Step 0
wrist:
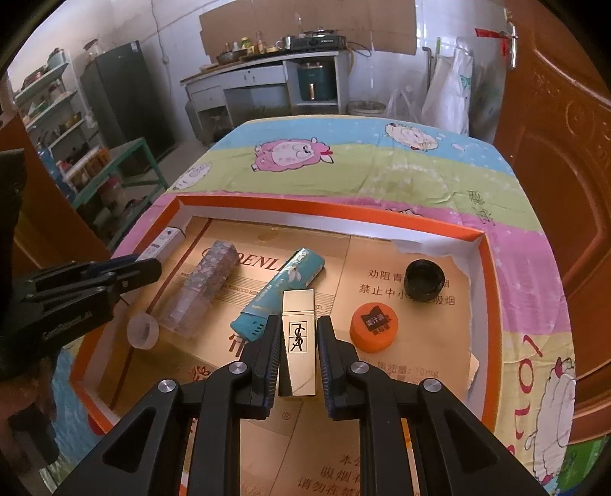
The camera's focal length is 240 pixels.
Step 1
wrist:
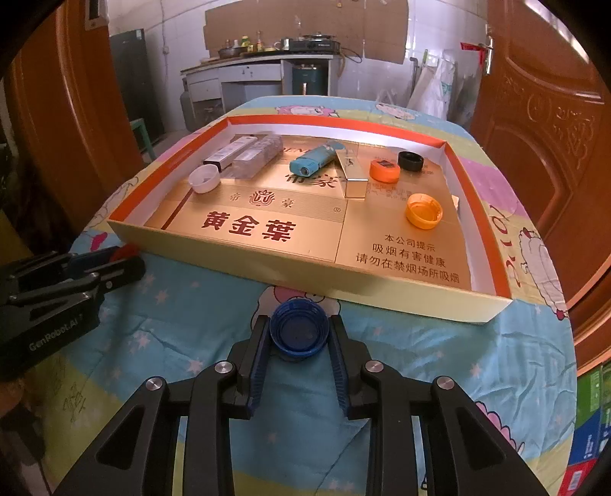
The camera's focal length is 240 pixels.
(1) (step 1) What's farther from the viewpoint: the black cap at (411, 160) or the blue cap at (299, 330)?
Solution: the black cap
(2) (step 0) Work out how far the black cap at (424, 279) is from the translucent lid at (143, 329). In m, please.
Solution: roughly 0.215 m
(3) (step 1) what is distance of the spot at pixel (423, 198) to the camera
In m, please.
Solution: roughly 0.168 m
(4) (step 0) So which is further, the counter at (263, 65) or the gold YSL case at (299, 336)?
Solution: the counter
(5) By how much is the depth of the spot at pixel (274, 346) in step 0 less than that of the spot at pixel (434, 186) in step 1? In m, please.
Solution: 0.110 m
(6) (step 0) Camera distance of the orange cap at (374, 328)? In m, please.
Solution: roughly 0.130 m
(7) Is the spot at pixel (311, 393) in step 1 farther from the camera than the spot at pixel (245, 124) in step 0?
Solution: nope
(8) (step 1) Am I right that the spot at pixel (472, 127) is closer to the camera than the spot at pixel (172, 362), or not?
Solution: nope
